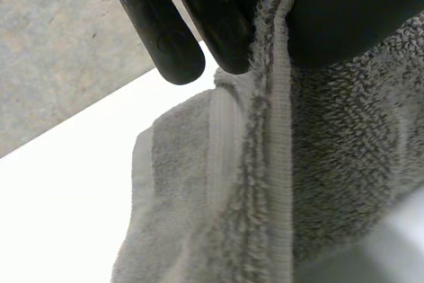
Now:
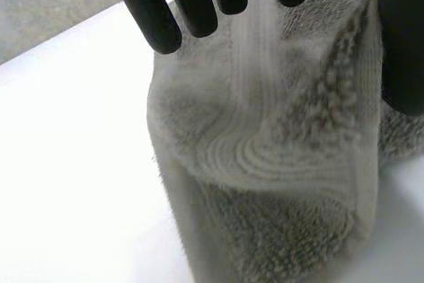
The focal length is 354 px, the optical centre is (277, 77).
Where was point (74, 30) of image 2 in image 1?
[58, 131]
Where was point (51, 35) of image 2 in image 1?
[35, 135]
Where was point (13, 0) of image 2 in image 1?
out of view
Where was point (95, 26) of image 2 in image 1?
[80, 126]
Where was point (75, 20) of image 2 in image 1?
[60, 118]
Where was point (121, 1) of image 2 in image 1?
[107, 97]
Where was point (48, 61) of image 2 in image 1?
[29, 168]
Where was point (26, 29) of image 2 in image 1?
[9, 131]
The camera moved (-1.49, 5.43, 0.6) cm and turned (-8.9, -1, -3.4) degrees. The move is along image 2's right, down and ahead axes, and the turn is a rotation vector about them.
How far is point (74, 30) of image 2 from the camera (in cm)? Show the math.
Match in image 1: (58, 131)
Lens distortion: small
Corrected for the turn = (58, 131) rotated by (8.9, 1, 3.4) degrees = (67, 63)
Disparity in y = 63 - 30 = 33 px
Pixels from centre = 63 - 77 = -14 px
Depth = (focal length * move down - pixels from centre * move ahead) / disparity = (354 * 5.43 - (-14) * 0.6) / 33 = (1922.22 - (-8.4)) / 33 = 1930.62 / 33 = 58.5 cm
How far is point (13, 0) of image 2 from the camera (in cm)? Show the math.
Match in image 1: out of view, so can't triangulate
Estimated depth ≈ 55.9 cm
